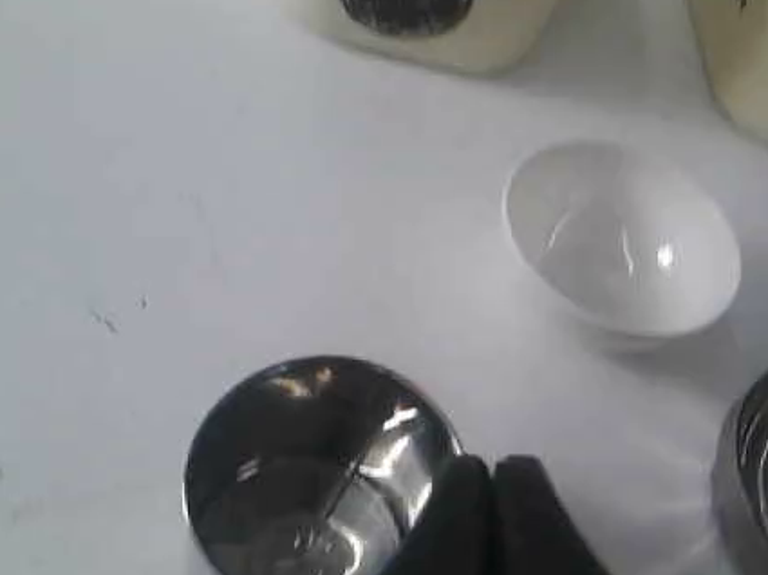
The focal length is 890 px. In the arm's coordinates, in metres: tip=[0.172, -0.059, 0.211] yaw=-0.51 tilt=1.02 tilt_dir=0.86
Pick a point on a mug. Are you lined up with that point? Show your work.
Mug: at (318, 496)
Where the gripper would land if lowered straight down: below the picture
Gap right in the picture ~ 0.003 m
Gap up in the picture ~ 0.082 m
Picture right, in the arm's axes = (cos(yaw), sin(yaw)) = (cos(-0.51), sin(-0.51)) = (0.873, -0.488)
Picture up, in the arm's axes = (-sin(yaw), cos(yaw)) = (0.488, 0.873)
Move = gap right * picture right + gap up * picture up = 0.003 * (0.873, -0.488) + 0.082 * (0.488, 0.873) = (0.043, 0.070) m
Goal = tip + move = (0.172, -0.059) + (0.043, 0.070) = (0.215, 0.011) m
Distance to move = sqrt(0.043**2 + 0.070**2) = 0.082 m
Lined up (within 0.02 m)? 0.082 >= 0.02, so no
